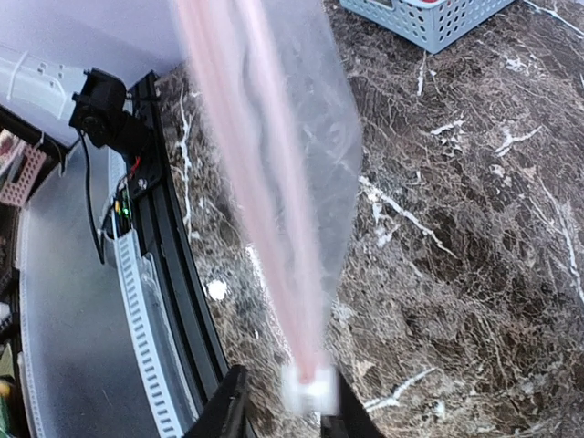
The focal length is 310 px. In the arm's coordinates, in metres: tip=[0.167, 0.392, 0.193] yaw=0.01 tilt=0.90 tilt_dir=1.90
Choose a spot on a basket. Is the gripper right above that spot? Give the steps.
Basket: at (432, 25)
Going straight down, the gripper lands at: (361, 353)
Error right in the image ≈ 0.130 m
Error up in the image ≈ 0.314 m
Image right, in the arm's axes = (cos(yaw), sin(yaw)) = (cos(0.01), sin(0.01)) = (1.000, 0.010)
Image up, in the arm's axes = (-sin(yaw), cos(yaw)) = (-0.010, 1.000)
Move = error right · image right + error up · image up = 0.130 · (1.000, 0.010) + 0.314 · (-0.010, 1.000) = (0.127, 0.315) m
New position = tip + move = (0.167, 0.392) + (0.127, 0.315) = (0.294, 0.707) m
Length of the move = √(0.127² + 0.315²) = 0.340 m
Lined up (within 0.02 m)? 0.340 ≥ 0.02, so no
